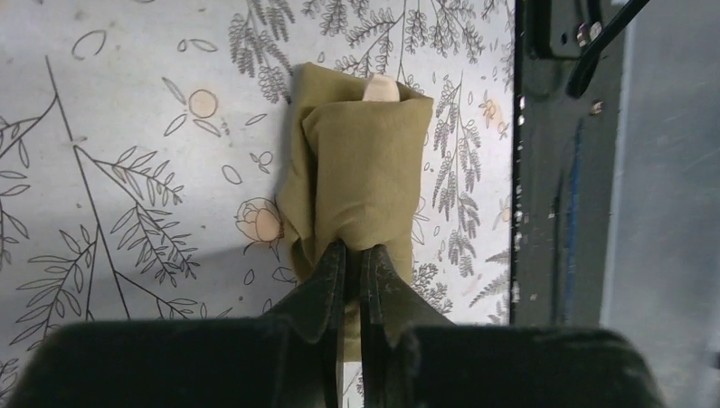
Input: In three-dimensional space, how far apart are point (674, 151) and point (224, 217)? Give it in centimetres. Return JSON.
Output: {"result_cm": 40.8}
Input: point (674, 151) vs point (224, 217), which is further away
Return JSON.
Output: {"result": "point (674, 151)"}
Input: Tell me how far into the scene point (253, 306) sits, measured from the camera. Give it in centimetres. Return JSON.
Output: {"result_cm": 15.1}
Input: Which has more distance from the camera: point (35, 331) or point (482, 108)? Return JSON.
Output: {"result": "point (482, 108)"}
